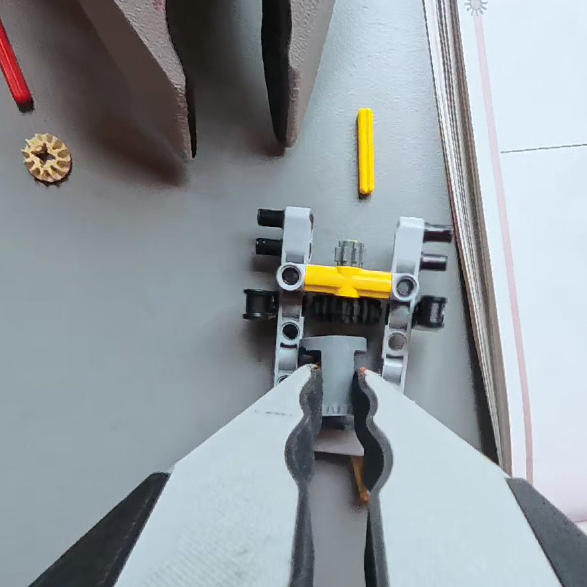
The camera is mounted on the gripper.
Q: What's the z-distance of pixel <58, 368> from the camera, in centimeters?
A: roughly 17.3 cm
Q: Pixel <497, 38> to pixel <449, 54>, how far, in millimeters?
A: roughly 14 mm
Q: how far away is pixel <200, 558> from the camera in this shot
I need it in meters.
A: roughly 0.073 m
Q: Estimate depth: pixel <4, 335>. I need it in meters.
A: roughly 0.174 m
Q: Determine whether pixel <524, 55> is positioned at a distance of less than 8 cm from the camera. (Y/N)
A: N
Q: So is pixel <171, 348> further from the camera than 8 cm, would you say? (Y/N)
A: Y
